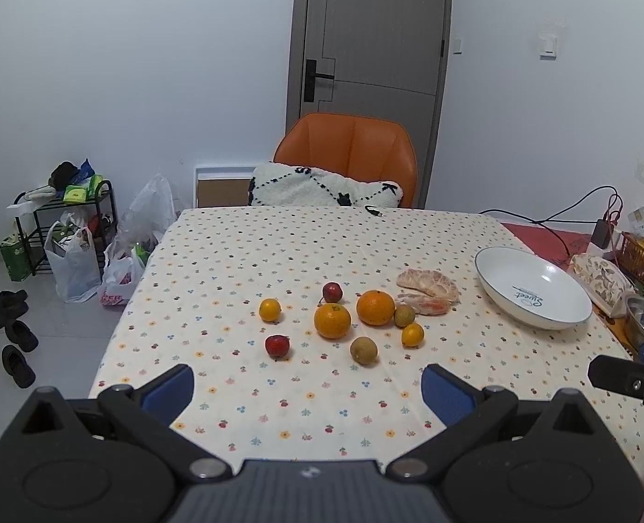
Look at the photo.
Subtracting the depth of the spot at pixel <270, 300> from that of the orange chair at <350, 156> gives 30.6 inches.
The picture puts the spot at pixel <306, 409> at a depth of 11.1 inches.
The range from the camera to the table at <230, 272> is 18.4 inches.
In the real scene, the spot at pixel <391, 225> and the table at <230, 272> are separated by 13.4 inches, point to point.
